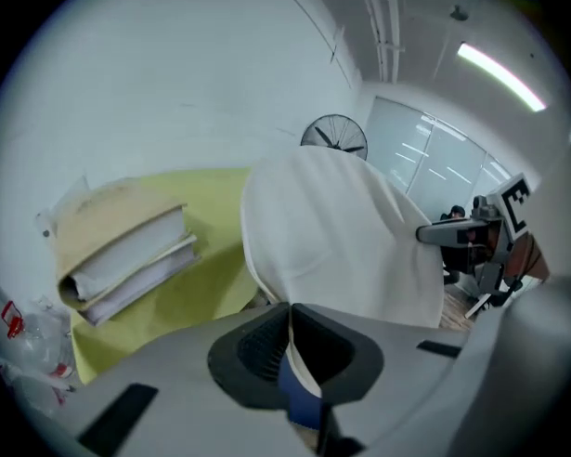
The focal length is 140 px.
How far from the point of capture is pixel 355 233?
17.3 cm

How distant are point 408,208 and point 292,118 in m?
1.23

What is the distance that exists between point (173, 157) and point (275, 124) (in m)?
0.74

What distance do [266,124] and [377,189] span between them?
0.98 metres

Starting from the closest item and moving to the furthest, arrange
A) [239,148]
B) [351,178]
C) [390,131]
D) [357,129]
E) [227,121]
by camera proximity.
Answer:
[351,178] < [227,121] < [239,148] < [357,129] < [390,131]

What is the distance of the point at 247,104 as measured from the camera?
66.5 cm

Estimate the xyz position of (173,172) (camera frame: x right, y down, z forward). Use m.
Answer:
(-0.490, -0.248, 0.497)

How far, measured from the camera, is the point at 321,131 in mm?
1255

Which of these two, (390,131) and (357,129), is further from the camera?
(390,131)

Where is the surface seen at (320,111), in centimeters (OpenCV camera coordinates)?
(37.1, -124.7, 123.1)

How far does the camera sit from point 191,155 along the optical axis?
1.962 ft

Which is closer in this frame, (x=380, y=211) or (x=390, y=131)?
(x=380, y=211)

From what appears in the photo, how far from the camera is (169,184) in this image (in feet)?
1.28

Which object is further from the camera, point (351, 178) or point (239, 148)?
point (239, 148)

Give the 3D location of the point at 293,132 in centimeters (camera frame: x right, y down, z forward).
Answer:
(7.3, -86.0, 111.6)

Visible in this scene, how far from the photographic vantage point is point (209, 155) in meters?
0.68

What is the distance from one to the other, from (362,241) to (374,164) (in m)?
2.62

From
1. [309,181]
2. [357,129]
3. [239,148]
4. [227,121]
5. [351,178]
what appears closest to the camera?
[309,181]

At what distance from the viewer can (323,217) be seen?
16.5 centimetres

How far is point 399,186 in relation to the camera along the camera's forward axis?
6.341 feet

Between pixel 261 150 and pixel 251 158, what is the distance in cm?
10.8

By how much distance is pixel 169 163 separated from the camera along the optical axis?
0.53 metres

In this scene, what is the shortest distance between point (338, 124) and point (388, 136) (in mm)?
1351
